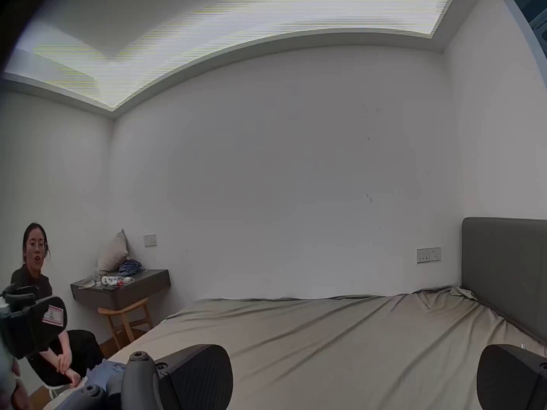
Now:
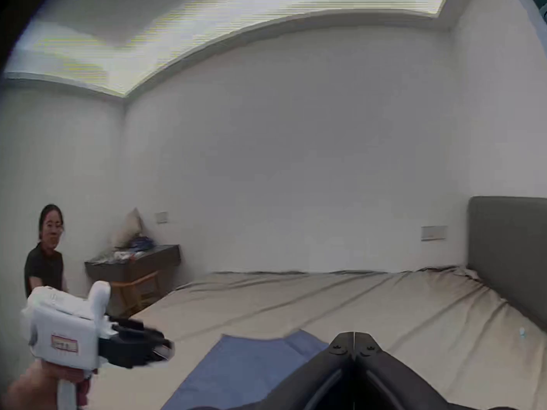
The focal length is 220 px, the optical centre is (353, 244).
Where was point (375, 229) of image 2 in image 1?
[370, 253]
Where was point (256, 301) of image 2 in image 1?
[255, 332]
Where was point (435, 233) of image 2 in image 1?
[429, 255]
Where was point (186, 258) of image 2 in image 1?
[176, 284]
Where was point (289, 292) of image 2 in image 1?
[288, 321]
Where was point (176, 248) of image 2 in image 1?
[166, 273]
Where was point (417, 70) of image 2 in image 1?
[409, 92]
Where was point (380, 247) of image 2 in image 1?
[376, 271]
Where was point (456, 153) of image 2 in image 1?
[448, 175]
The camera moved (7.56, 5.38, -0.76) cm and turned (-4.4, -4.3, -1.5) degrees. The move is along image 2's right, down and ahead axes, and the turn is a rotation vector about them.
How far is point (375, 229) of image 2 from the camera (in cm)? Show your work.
Match in image 1: (370, 253)
Lens distortion: small
With the camera's turn undone = (370, 253) rotated by (4.4, 4.3, 1.5) degrees = (387, 237)
Parallax in x = 387 - 375 = 12 px
Pixels from centre = 387 - 353 = 34 px
Depth = (focal length * move right - pixels from centre * move ahead) / parallax = (220 * 7.56 - 34 * (-0.76)) / 12 = (1663.2 - (-25.84)) / 12 = 1689.04 / 12 = 140.8 cm
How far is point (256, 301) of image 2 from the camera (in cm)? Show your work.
Match in image 1: (255, 332)
Lens distortion: too large to triangulate
Depth by eye ≈ 103.3 cm
